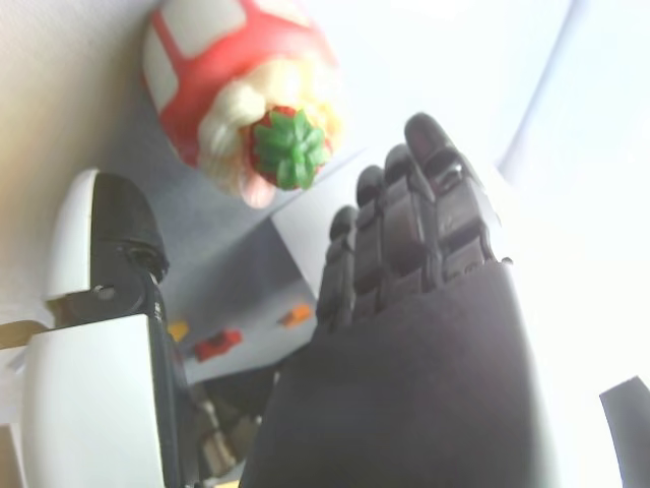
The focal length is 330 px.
the spot at pixel column 169, row 57 depth (from camera):
98 mm
the spot at pixel column 308, row 254 to the spot at pixel column 77, row 41 depth separation:
129 mm
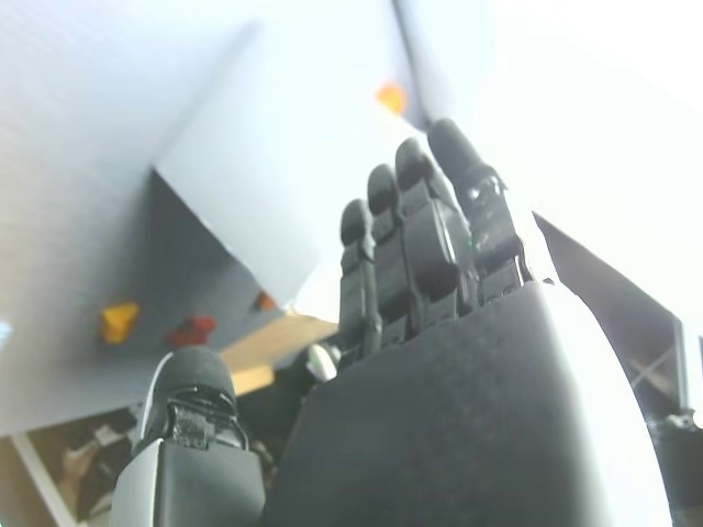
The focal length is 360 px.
the spot at pixel column 100, row 26 depth (from camera):
202 mm
the spot at pixel column 140, row 383 to the spot at pixel column 275, row 246 depth separation:
253 mm
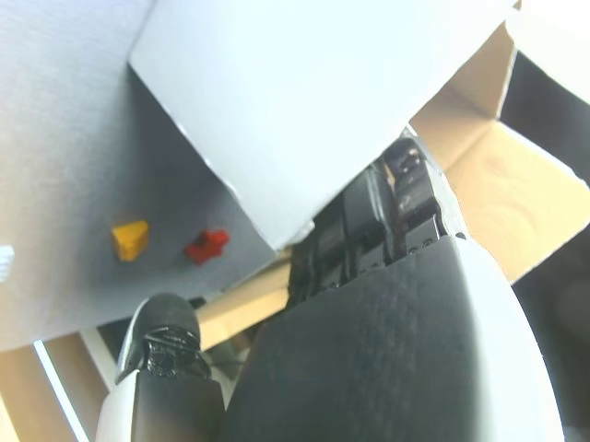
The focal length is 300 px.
the spot at pixel column 58, row 374 depth (from camera):
515 mm
the spot at pixel column 2, row 252 to the spot at pixel column 362, row 17 depth separation:
108 mm
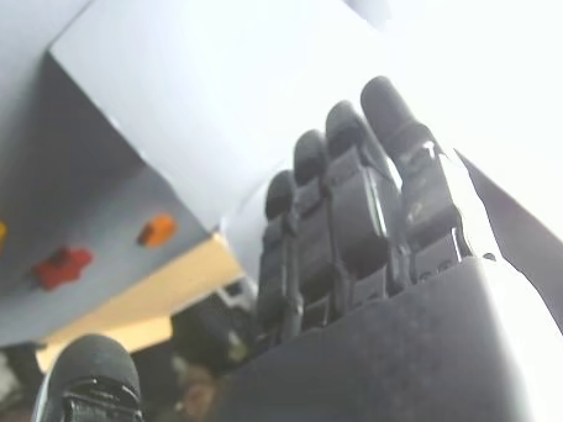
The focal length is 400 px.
the spot at pixel column 279, row 74 depth (from camera):
236 mm
